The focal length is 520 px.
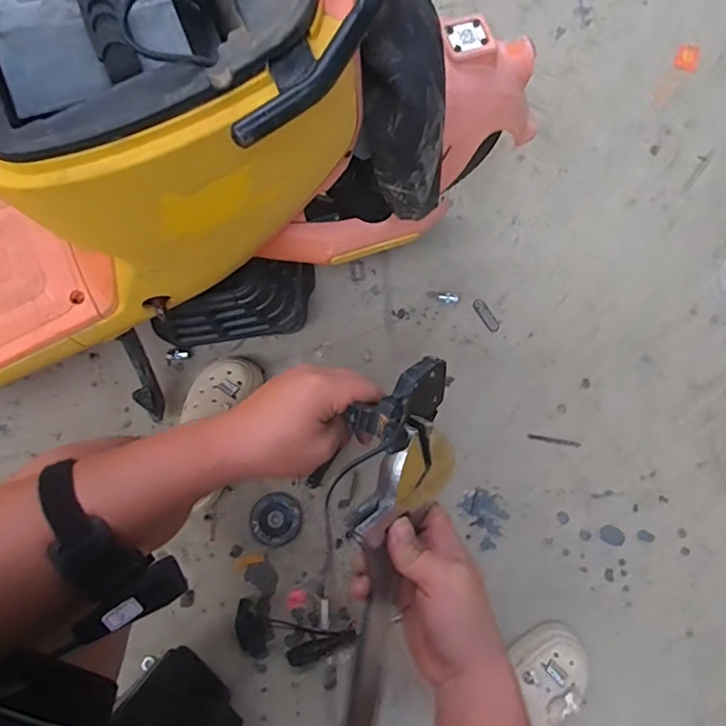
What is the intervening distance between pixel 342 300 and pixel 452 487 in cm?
40.4

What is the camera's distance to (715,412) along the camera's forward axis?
94.1 cm

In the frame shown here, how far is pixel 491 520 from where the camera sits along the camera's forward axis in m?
0.894

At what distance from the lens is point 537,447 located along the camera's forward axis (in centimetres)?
91.7

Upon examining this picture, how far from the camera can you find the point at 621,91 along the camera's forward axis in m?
1.103

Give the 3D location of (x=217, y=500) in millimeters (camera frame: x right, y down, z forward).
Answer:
(-252, 240, 895)

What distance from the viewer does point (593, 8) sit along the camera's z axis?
45.95 inches

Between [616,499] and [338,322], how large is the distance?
1.944 ft

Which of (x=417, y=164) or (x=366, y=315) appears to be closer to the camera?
(x=417, y=164)

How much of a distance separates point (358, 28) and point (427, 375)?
0.272m

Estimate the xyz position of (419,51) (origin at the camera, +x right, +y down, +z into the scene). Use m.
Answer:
(0.053, -0.293, 0.492)

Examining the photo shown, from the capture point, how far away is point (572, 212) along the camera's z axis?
1.040 m

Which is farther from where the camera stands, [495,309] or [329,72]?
[495,309]

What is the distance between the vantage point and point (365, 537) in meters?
0.357

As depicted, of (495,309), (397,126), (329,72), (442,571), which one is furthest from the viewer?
(495,309)

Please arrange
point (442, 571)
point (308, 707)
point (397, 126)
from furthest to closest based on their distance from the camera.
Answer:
point (308, 707)
point (397, 126)
point (442, 571)

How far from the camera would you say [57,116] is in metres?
0.408

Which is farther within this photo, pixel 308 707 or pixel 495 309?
pixel 495 309

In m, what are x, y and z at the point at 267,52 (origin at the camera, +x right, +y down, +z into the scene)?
(-0.070, -0.228, 0.384)

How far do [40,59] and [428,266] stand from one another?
71.1 cm

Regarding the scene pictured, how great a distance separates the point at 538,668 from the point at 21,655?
0.716m

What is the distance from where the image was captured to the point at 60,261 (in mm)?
687

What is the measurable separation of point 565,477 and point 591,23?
99.7 centimetres
